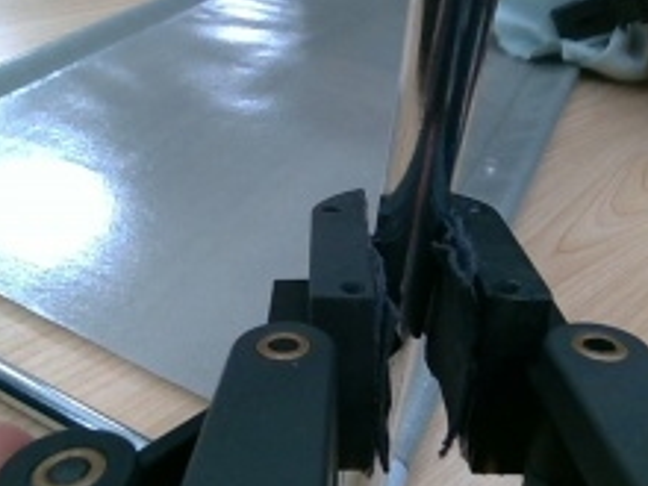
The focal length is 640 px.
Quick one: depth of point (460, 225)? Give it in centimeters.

9.7 cm

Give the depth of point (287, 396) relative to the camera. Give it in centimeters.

6.6 cm

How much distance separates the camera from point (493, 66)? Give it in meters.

0.394 m

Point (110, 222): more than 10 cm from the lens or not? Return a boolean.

true

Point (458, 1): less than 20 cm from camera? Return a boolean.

true

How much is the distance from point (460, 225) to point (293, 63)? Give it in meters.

0.301 m

